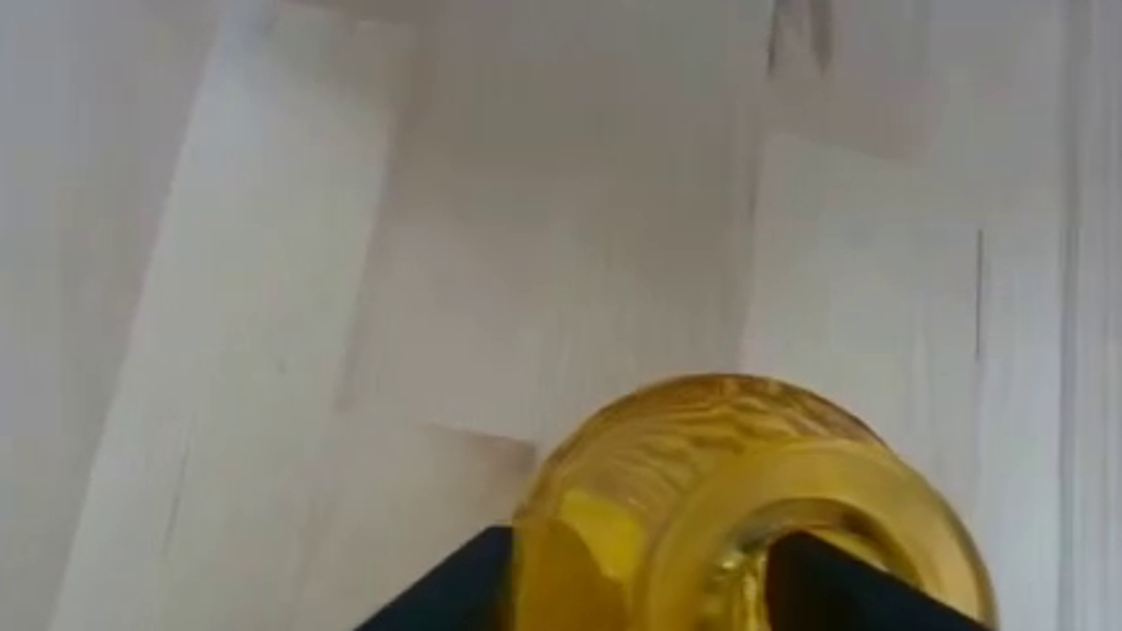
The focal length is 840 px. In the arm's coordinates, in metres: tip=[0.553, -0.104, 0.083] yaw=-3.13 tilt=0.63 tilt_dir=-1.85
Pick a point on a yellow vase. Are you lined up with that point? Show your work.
Yellow vase: at (723, 460)
Where the gripper would land if lowered straight down: (638, 559)
Gap right in the picture ≈ 0.009 m
Gap up in the picture ≈ 0.012 m
Picture right, in the arm's axes = (cos(yaw), sin(yaw)) = (cos(-3.13), sin(-3.13)) = (-1.000, -0.012)
Picture up, in the arm's axes = (-sin(yaw), cos(yaw)) = (0.012, -1.000)
Move = gap right * picture right + gap up * picture up = 0.009 * (-1.000, -0.012) + 0.012 * (0.012, -1.000) = (-0.009, -0.012) m
New position = tip + move = (0.553, -0.104) + (-0.009, -0.012) = (0.544, -0.116) m
Distance to move = sqrt((-0.009)^2 + (-0.012)^2) = 0.015 m
Lined up (within 0.02 m)? 0.015 < 0.02, so yes
